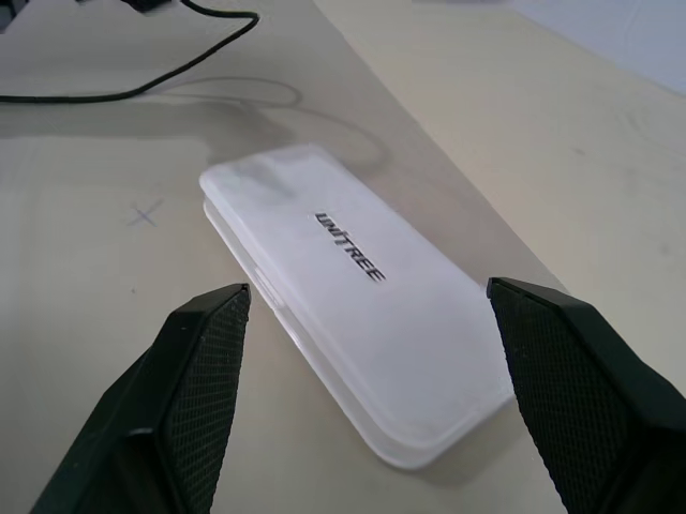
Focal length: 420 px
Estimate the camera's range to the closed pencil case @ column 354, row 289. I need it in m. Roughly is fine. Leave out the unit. 0.20
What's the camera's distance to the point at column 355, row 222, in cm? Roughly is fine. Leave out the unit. 24
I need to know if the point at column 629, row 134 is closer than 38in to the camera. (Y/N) Y
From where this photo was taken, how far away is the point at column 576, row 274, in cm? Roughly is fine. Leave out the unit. 27
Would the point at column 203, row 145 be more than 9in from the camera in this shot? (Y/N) Y
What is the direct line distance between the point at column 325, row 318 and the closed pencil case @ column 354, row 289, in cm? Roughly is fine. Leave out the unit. 2
